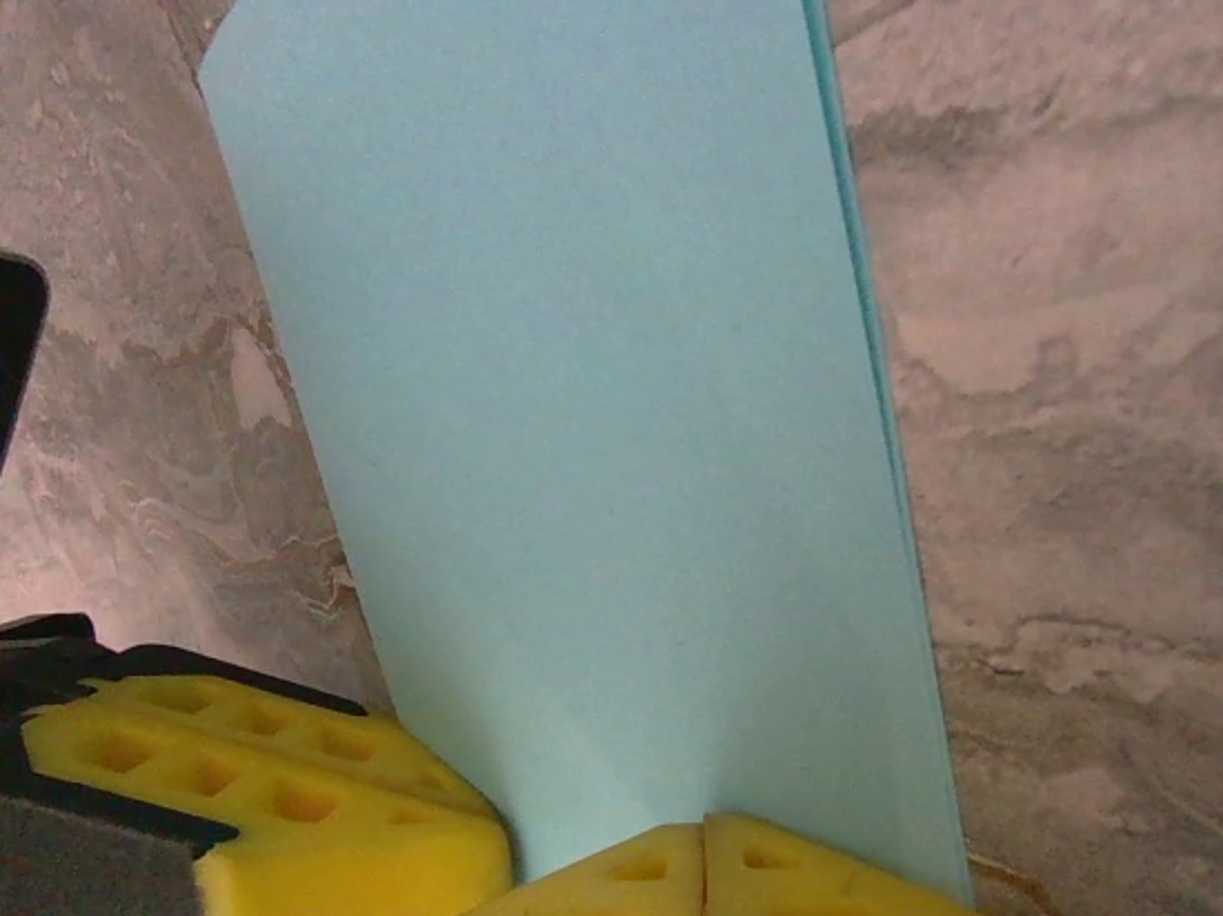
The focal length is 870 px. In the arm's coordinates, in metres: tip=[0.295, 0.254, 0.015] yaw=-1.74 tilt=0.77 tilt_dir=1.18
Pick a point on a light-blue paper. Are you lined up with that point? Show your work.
Light-blue paper: at (557, 232)
Spot straight below the gripper: (719, 854)
Error right in the image ≈ -0.018 m
Error up in the image ≈ 0.065 m
Image right, in the arm's axes = (cos(yaw), sin(yaw)) = (cos(-1.74), sin(-1.74)) = (-0.168, -0.986)
Image up, in the arm's axes = (-sin(yaw), cos(yaw)) = (0.986, -0.168)
Move = error right × image right + error up × image up = -0.018 × (-0.168, -0.986) + 0.065 × (0.986, -0.168) = (0.067, 0.007) m
Target = tip + move = (0.295, 0.254) + (0.067, 0.007) = (0.362, 0.261) m
Distance to move = √(0.067² + 0.007²) = 0.067 m
Lined up (within 0.02 m)? 0.067 ≥ 0.02, so no
